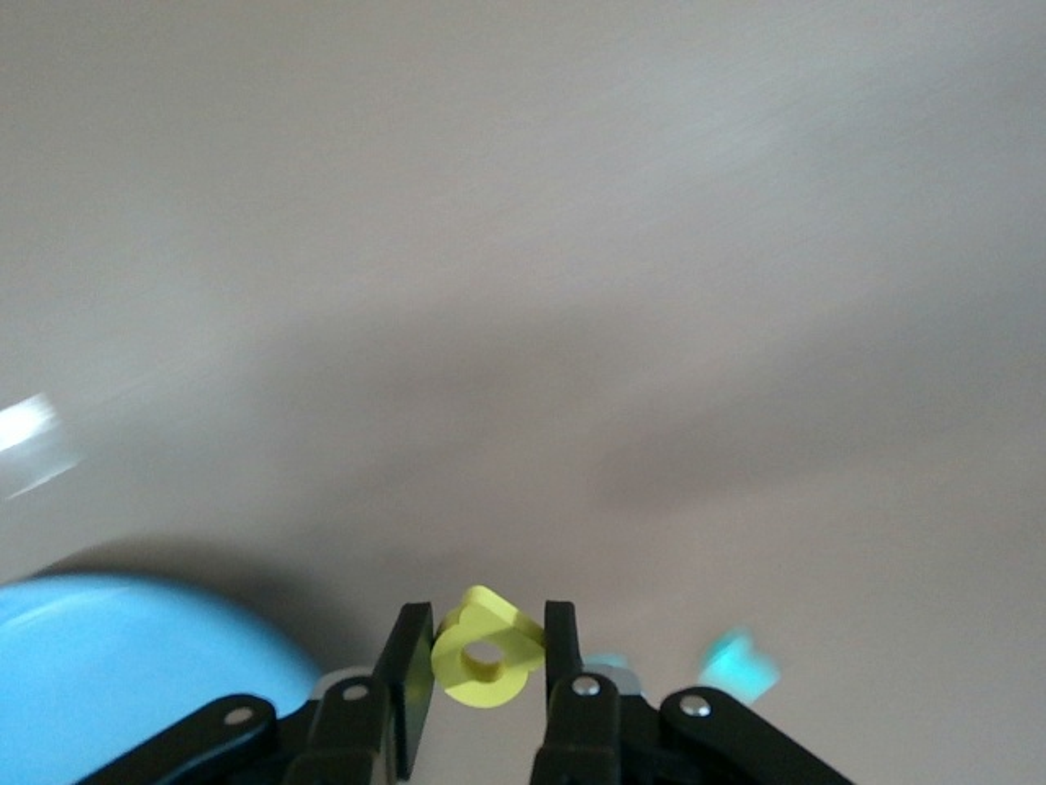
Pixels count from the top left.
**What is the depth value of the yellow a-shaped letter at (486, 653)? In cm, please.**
About 15.6 cm

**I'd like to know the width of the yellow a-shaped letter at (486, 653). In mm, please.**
About 25 mm

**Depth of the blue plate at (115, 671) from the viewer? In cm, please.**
About 25.3 cm

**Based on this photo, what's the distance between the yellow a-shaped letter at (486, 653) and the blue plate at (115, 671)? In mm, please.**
About 190 mm

